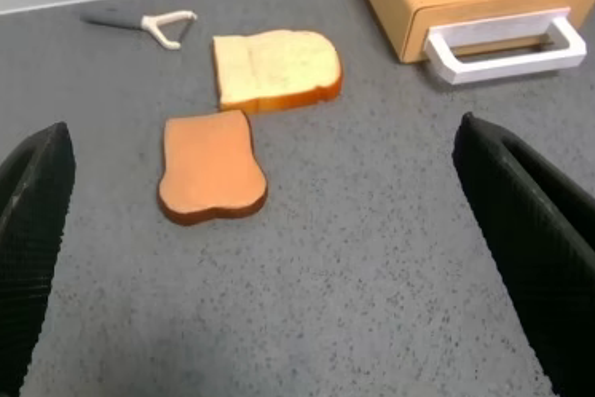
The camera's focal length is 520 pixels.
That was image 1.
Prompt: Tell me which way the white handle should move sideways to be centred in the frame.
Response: Left.

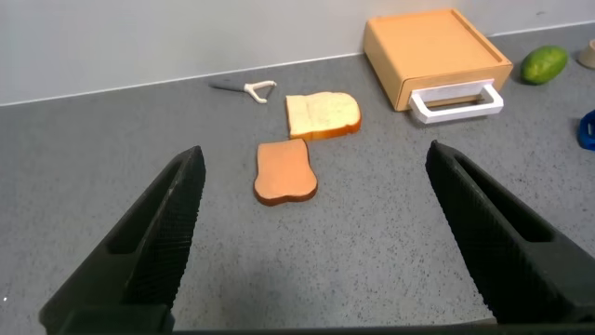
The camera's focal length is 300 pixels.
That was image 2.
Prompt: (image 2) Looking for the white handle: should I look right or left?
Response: Right.

